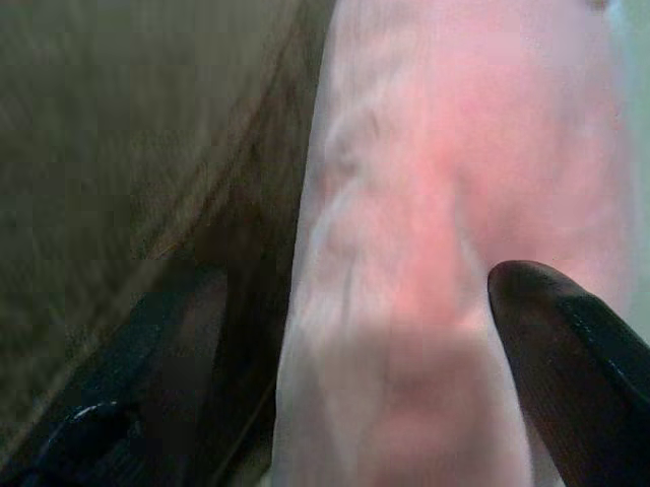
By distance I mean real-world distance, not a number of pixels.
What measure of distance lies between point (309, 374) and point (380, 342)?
18 millimetres

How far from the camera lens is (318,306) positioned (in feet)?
0.32

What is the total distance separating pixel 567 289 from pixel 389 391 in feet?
0.13

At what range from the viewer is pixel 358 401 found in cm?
8.5

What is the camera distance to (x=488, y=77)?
117 millimetres

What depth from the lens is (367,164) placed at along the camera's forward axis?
0.355 ft

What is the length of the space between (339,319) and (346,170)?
1.63 inches

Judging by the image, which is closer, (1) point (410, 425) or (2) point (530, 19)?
(1) point (410, 425)

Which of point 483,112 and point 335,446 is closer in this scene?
point 335,446

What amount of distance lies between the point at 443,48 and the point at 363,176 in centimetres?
4.6

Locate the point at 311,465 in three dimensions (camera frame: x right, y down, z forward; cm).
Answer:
(-0.3, 4.6, 8.6)

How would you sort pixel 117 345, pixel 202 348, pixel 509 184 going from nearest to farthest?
1. pixel 117 345
2. pixel 202 348
3. pixel 509 184

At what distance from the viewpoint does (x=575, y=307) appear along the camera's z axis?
7.6 cm

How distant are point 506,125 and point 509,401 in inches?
2.85

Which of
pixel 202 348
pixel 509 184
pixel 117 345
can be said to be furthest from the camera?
pixel 509 184

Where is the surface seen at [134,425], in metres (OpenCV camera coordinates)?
(-0.028, 0.027, 0.061)

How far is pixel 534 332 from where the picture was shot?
8.4 cm

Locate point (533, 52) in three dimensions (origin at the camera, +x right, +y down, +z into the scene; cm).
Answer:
(6.2, -5.7, 12.5)

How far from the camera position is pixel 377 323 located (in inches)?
3.42

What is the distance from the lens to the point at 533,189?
0.379 feet

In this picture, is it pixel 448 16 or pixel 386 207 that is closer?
pixel 386 207

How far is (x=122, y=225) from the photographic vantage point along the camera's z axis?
4.45 inches
